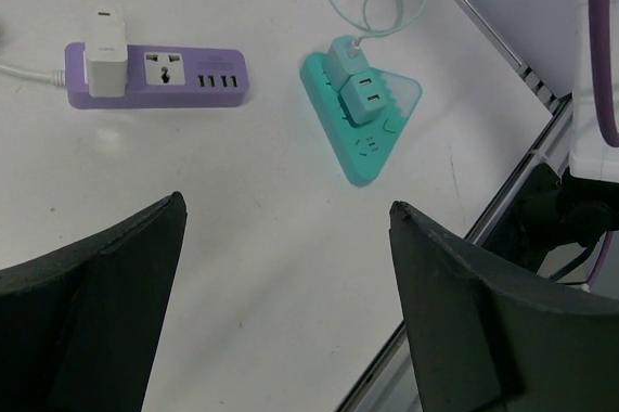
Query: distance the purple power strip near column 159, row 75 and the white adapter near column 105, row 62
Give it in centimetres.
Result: 7.5 centimetres
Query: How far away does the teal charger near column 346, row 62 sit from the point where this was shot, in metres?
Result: 0.415 metres
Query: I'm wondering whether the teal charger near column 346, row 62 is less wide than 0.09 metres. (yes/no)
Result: Yes
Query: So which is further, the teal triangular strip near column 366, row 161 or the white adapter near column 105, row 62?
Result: The teal triangular strip
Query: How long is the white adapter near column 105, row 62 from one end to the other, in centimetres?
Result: 7.1 centimetres
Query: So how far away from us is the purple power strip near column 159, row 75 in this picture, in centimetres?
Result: 38.2 centimetres
